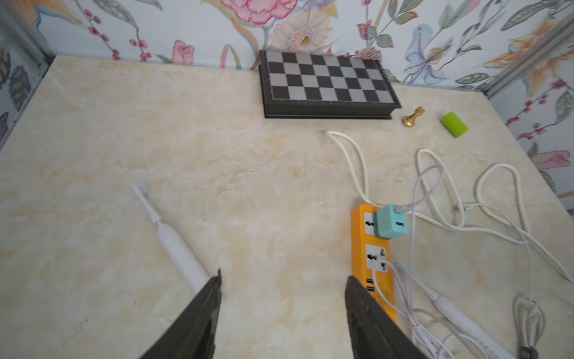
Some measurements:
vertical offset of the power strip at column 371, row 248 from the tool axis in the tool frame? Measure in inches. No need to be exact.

Down by 6 inches.

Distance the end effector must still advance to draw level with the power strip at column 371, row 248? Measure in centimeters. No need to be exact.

17 centimeters.

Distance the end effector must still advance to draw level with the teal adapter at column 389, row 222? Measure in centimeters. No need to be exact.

17 centimeters.

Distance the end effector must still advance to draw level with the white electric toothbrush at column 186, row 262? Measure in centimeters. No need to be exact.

13 centimeters.

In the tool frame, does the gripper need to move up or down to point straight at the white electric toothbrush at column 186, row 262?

Down.

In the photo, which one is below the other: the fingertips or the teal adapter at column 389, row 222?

The fingertips.

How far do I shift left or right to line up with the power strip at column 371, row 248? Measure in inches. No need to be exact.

Right by 5 inches.

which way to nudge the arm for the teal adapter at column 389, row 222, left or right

Right.

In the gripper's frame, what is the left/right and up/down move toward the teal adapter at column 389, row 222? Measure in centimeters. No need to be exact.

Right by 15 centimeters, then down by 10 centimeters.

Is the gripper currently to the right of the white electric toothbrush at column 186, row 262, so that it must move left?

Yes.

